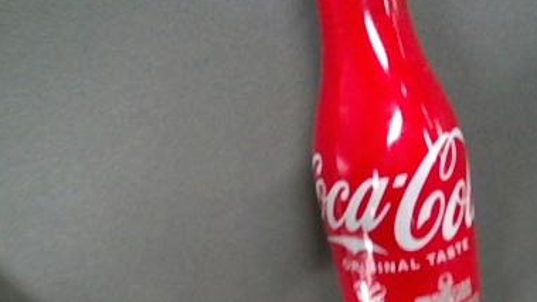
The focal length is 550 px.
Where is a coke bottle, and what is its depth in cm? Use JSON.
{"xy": [400, 193], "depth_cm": 16.6}
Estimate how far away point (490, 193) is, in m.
0.217
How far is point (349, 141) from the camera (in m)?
0.168
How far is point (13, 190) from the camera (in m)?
0.209
